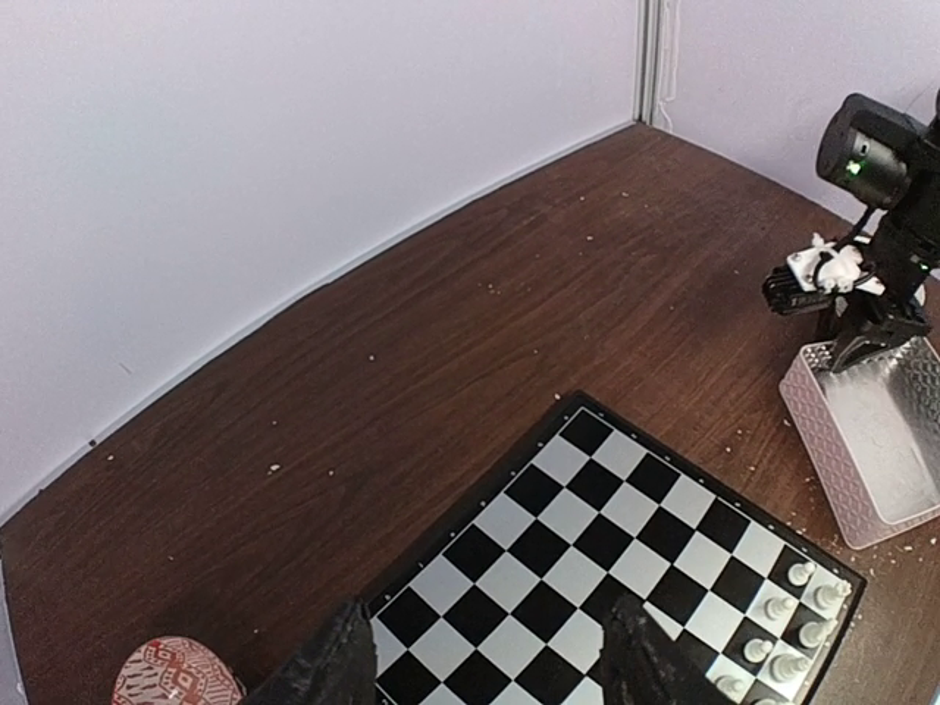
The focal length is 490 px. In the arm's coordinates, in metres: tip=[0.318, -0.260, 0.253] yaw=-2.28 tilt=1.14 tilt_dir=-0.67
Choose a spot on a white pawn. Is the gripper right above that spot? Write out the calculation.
White pawn: pixel (787, 667)
Going straight down, the gripper lands at: (521, 688)
Gap right in the image ≈ 0.176 m
Gap up in the image ≈ -0.011 m (as if seen from straight overhead; perspective puts the point's pixel above the landing spot)
Image right, in the arm's axes = (cos(yaw), sin(yaw)) = (cos(-2.28), sin(-2.28)) = (-0.651, -0.759)
Image up, in the arm's axes = (-sin(yaw), cos(yaw)) = (0.759, -0.651)
Move = gap right × image right + gap up × image up = 0.176 × (-0.651, -0.759) + (-0.011) × (0.759, -0.651) = (-0.123, -0.126) m
Target = tip + move = (0.318, -0.260) + (-0.123, -0.126) = (0.195, -0.386) m
Length of the move = √((-0.123)² + (-0.126)²) = 0.176 m
Lined up (within 0.02 m)? 0.176 ≥ 0.02, so no
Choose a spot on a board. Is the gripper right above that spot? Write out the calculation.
Board: pixel (592, 514)
Going straight down, the gripper lands at: (521, 688)
Gap right in the image ≈ 0.053 m
Gap up in the image ≈ 0.118 m
Image right, in the arm's axes = (cos(yaw), sin(yaw)) = (cos(-2.28), sin(-2.28)) = (-0.651, -0.759)
Image up, in the arm's axes = (-sin(yaw), cos(yaw)) = (0.759, -0.651)
Move = gap right × image right + gap up × image up = 0.053 × (-0.651, -0.759) + 0.118 × (0.759, -0.651) = (0.055, -0.117) m
Target = tip + move = (0.318, -0.260) + (0.055, -0.117) = (0.373, -0.377) m
Length of the move = √(0.055² + (-0.117)²) = 0.129 m
Lined up (within 0.02 m)? 0.129 ≥ 0.02, so no
